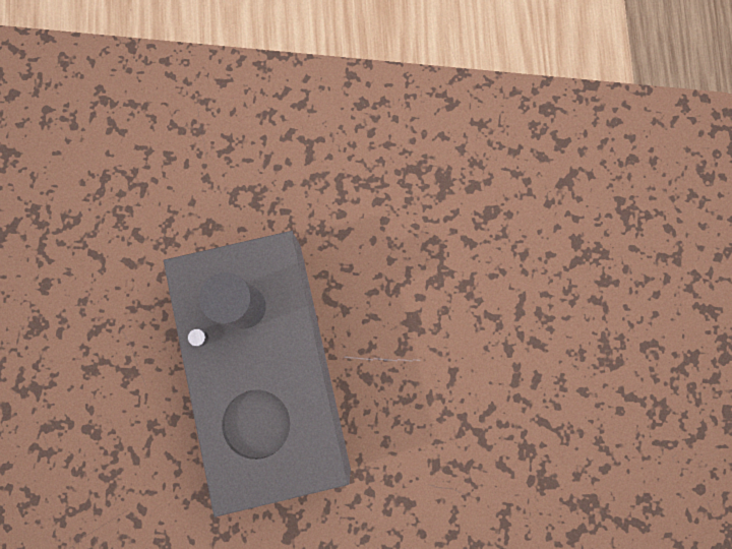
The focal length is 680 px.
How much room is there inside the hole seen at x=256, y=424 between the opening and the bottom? 0.5 centimeters.
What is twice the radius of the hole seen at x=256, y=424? 2.6 centimeters.
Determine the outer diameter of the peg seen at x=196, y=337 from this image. 0.6 centimeters.
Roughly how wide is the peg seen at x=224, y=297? 1.7 centimeters.
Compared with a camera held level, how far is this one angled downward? 83°.
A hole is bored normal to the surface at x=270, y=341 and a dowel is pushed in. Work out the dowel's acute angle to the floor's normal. 0°.
